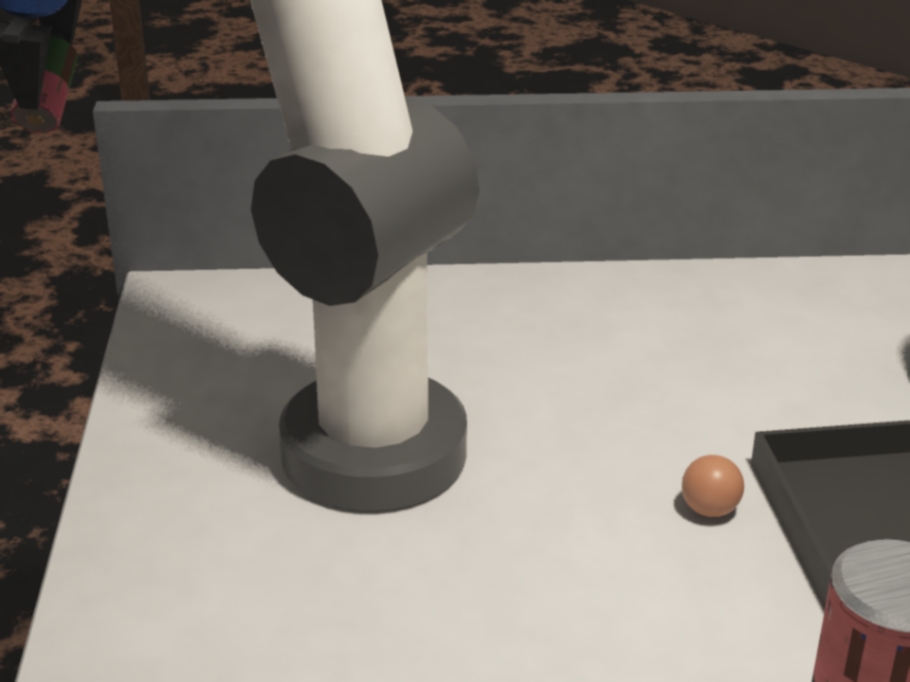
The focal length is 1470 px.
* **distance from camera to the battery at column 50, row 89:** 1008 mm
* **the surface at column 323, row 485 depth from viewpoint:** 942 mm
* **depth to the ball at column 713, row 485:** 922 mm
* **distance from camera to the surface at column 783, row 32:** 3769 mm
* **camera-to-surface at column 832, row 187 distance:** 1210 mm
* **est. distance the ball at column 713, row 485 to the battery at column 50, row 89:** 520 mm
